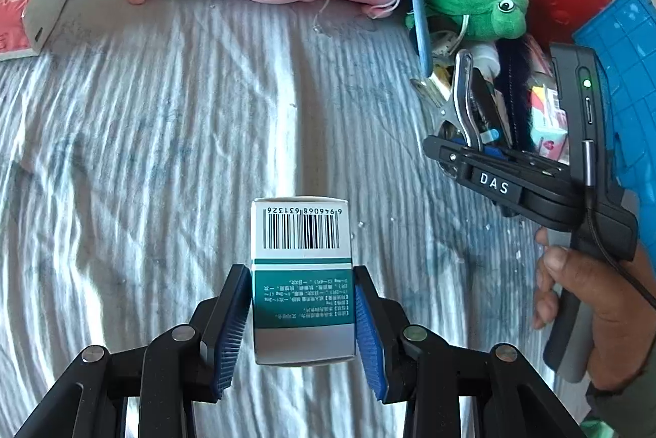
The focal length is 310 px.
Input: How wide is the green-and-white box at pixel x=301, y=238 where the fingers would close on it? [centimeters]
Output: 3.4
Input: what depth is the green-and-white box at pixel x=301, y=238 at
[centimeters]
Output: 10.7
